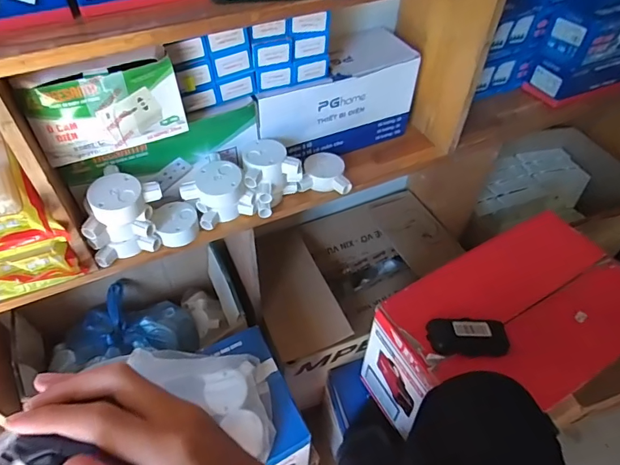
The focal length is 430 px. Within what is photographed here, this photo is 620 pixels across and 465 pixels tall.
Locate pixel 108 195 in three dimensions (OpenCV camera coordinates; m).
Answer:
(-0.253, -0.046, 0.519)

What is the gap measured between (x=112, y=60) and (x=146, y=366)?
372 millimetres

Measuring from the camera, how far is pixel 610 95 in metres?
1.068

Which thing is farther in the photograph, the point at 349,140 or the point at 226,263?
the point at 226,263

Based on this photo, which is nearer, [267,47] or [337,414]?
[267,47]

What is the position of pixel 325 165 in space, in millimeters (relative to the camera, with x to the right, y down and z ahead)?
(23, -109, 703)

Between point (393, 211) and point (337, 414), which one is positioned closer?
point (337, 414)

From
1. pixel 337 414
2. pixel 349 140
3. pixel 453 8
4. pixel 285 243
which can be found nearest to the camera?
pixel 453 8

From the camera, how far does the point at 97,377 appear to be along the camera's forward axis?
0.233m

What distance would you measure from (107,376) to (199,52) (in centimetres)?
42.2

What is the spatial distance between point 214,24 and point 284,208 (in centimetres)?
31.3

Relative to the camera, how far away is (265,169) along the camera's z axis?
0.618 m

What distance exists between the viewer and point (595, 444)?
1126mm

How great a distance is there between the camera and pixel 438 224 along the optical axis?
1045mm

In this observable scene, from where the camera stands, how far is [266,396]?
2.149 feet

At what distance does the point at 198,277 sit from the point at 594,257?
76.3 cm

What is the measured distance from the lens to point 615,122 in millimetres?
1112

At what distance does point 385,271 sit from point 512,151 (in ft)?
1.813

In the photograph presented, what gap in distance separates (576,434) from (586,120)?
2.654ft

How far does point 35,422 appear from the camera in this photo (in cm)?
21.0

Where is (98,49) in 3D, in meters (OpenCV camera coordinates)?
(-0.207, -0.178, 0.402)

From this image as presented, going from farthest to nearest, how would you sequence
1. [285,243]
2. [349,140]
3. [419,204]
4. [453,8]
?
[419,204] > [285,243] > [349,140] > [453,8]

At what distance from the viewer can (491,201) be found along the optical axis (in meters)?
1.132
